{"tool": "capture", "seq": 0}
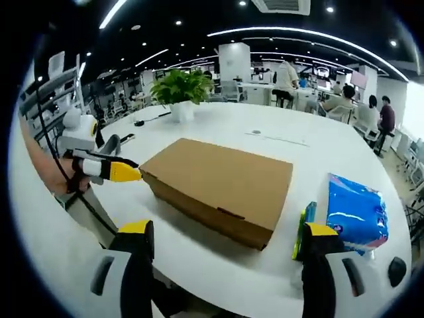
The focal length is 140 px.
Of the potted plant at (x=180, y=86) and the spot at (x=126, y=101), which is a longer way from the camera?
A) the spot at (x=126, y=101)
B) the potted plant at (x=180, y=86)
A
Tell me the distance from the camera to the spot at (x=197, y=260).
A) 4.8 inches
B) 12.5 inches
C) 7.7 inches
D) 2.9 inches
C
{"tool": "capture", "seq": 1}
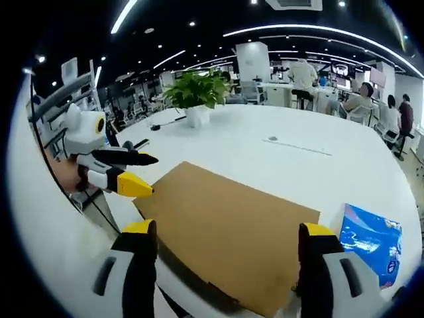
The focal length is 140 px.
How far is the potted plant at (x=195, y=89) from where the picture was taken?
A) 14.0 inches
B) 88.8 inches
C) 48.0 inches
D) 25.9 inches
D
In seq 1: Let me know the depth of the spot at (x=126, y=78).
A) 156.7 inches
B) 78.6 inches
A
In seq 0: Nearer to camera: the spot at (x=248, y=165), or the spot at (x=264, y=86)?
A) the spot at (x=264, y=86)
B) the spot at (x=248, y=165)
B
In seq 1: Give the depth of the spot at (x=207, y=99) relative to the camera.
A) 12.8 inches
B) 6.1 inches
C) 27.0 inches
C
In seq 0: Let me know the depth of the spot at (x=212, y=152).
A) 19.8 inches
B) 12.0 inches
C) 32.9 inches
B
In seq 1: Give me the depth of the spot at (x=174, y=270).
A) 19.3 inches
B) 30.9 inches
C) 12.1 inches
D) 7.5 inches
D
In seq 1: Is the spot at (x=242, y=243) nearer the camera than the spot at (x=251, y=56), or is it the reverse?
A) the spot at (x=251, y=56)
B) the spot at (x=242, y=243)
B
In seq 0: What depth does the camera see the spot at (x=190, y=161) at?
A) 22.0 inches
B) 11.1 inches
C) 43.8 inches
B
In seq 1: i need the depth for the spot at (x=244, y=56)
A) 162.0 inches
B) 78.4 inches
A
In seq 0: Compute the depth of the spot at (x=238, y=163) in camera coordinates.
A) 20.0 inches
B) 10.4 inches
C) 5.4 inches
B
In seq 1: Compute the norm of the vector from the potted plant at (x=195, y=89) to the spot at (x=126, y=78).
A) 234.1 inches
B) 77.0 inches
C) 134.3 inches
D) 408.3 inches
A
